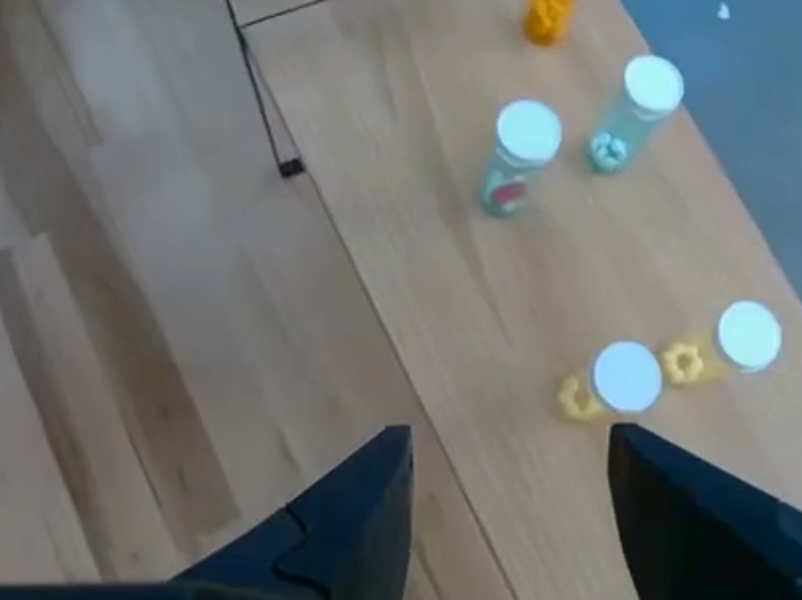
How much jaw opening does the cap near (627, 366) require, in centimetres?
2.6 cm.
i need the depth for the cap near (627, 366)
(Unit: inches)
9.5 in.
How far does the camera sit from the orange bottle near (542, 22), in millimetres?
323 mm.
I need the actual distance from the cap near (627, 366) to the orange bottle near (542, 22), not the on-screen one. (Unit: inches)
7.5 in.
